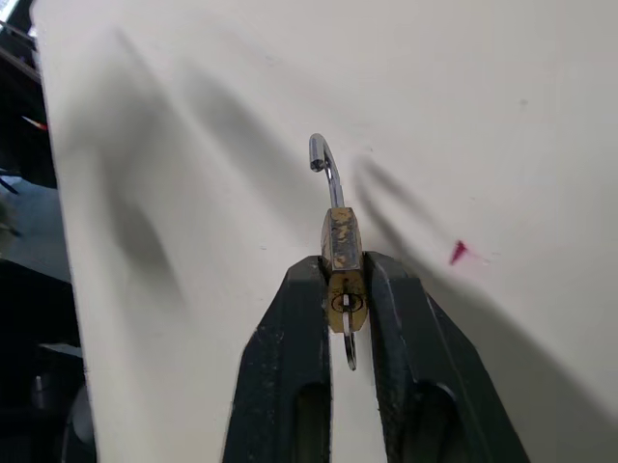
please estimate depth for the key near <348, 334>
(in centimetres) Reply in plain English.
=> From the viewpoint of this photo, the key near <348, 334> is 9.5 cm away.
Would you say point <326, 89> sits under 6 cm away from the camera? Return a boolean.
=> false
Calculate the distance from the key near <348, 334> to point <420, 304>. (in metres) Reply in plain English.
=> A string stretched from the key near <348, 334> to point <420, 304> would measure 0.028 m.
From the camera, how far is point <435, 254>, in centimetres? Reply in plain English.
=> Point <435, 254> is at a depth of 11.2 cm.
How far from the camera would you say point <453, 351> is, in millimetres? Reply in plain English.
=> Point <453, 351> lies at roughly 65 mm from the camera.
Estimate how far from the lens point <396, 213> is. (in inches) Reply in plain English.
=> In camera coordinates, point <396, 213> has a depth of 4.8 in.
